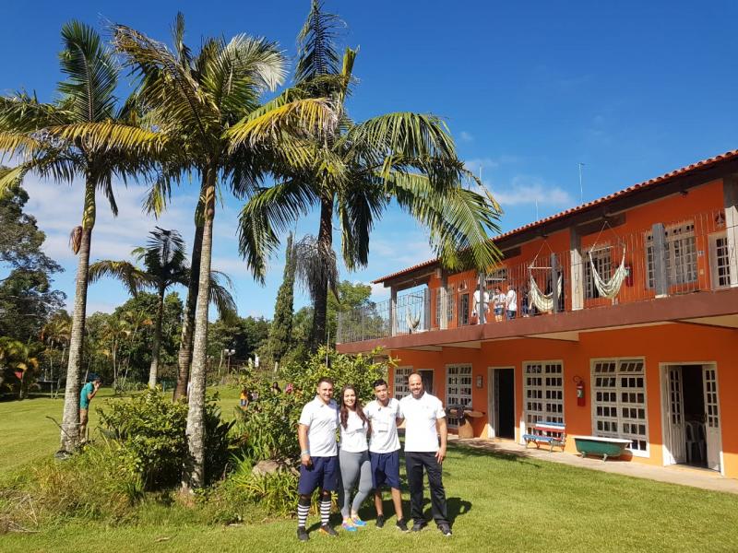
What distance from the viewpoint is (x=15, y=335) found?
34.4 m

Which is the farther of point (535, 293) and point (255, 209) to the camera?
point (535, 293)

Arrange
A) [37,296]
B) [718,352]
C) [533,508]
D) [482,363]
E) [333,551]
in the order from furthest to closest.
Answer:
1. [37,296]
2. [482,363]
3. [718,352]
4. [533,508]
5. [333,551]

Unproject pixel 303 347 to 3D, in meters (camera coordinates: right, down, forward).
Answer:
(-1.16, 1.26, 9.63)

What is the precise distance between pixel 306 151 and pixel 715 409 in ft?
28.1

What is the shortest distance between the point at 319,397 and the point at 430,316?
30.0 feet

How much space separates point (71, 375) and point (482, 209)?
285 inches

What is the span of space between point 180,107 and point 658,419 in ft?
33.1

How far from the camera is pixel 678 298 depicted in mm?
8195

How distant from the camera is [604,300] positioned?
12227 millimetres

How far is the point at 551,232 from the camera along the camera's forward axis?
12.2 m

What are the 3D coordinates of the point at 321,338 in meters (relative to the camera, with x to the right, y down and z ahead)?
(-0.85, 1.11, 9.76)

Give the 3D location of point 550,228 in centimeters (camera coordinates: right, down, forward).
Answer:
(404, -108, 1218)

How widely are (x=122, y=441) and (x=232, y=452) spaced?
4.66 ft

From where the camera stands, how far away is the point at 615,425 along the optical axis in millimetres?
11500

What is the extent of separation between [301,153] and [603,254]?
8.18 metres

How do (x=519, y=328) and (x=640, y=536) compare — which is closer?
(x=640, y=536)

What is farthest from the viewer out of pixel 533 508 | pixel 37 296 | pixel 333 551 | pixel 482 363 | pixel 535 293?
pixel 37 296

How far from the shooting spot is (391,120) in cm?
907

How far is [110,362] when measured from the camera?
124ft

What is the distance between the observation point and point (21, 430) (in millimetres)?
15320

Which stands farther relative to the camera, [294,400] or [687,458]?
[687,458]

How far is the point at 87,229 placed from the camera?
30.3 feet
